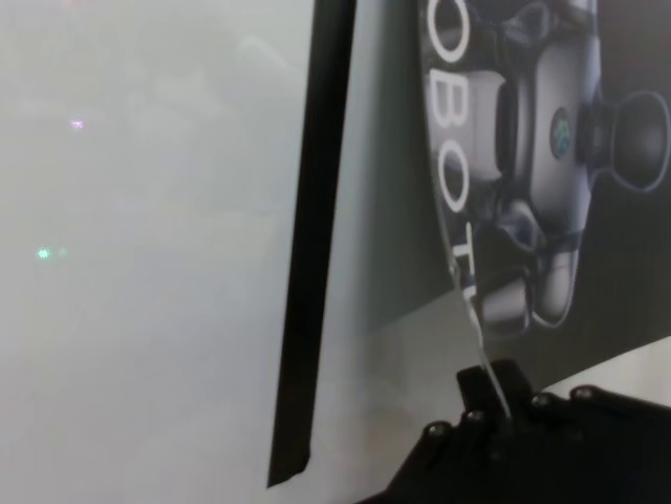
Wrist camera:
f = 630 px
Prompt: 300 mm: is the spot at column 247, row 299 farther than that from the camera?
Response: No.

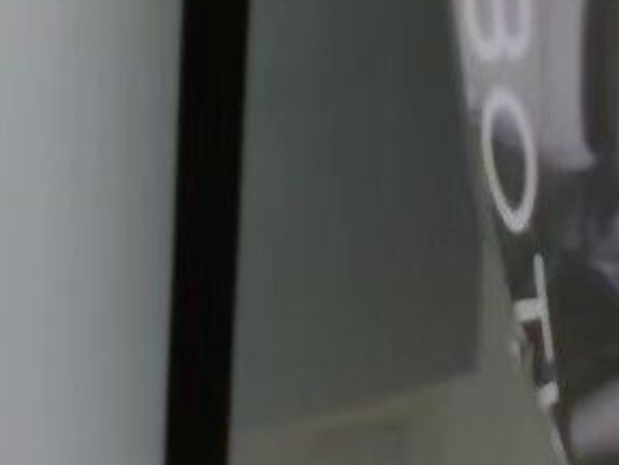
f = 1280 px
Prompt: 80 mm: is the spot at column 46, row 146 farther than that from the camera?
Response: Yes.

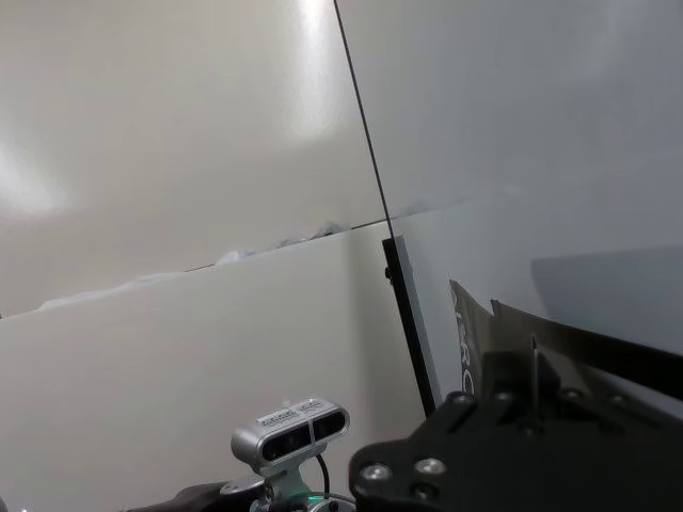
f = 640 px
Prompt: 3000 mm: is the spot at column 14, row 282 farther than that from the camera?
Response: No.

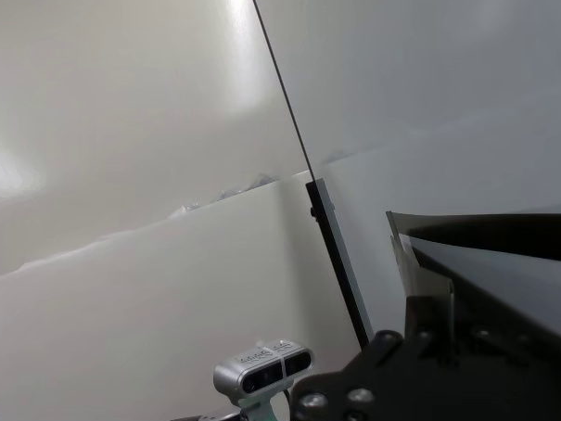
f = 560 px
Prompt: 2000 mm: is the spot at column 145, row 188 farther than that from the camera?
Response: No.

